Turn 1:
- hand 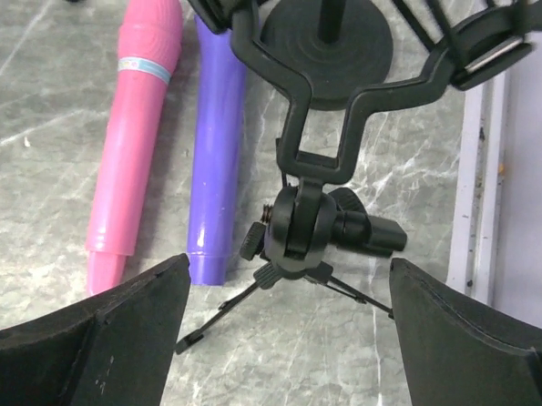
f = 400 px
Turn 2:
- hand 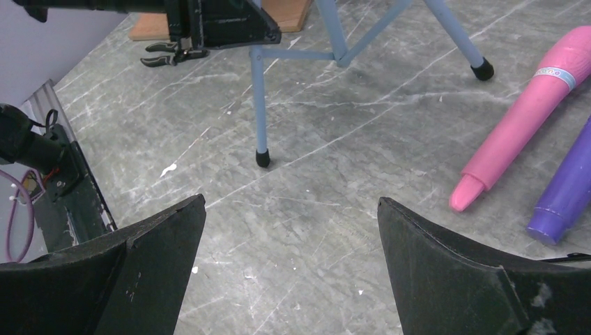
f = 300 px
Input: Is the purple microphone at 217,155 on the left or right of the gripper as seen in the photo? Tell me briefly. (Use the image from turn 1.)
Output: Left, as far as I can tell.
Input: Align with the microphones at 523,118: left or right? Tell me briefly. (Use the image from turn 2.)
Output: Right, no doubt.
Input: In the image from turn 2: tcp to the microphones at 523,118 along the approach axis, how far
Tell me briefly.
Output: Something like 15 cm.
